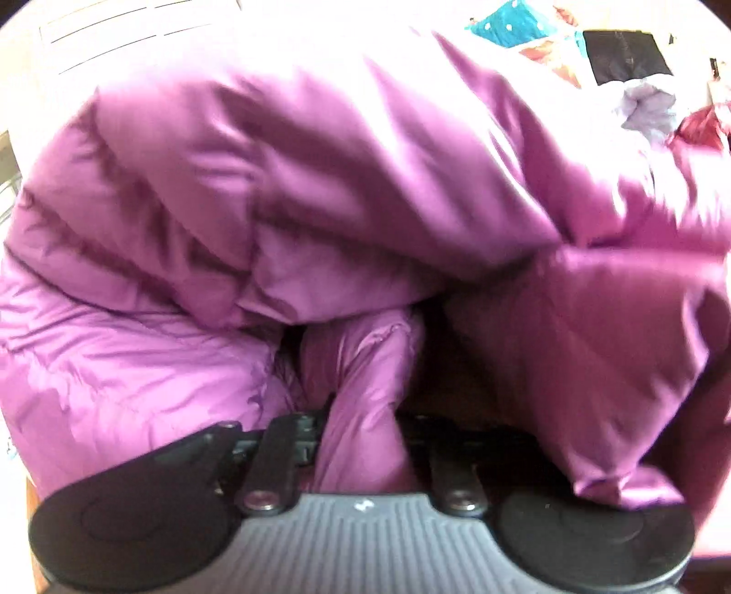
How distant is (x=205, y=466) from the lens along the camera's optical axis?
0.07 meters

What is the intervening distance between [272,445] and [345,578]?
4.7 cm

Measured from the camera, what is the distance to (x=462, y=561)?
44mm

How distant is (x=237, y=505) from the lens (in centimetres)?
5.8

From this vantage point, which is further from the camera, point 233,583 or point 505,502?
point 505,502

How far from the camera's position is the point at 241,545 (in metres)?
0.05

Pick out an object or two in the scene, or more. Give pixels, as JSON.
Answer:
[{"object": "purple jacket", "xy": [320, 192]}]

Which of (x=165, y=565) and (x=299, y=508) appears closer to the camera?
(x=165, y=565)

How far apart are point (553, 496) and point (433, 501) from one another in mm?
27

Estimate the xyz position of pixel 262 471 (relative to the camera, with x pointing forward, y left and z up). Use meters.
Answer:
(0.070, 0.023, -0.035)

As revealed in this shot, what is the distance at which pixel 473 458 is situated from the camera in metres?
0.08

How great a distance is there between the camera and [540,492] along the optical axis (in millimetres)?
60

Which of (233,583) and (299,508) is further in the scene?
(299,508)

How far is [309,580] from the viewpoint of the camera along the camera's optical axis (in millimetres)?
41

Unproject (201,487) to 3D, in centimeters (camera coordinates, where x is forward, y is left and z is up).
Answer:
(6.1, 3.5, -3.6)

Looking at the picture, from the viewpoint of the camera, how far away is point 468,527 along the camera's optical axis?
52 millimetres

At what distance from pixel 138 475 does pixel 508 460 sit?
9.0 centimetres
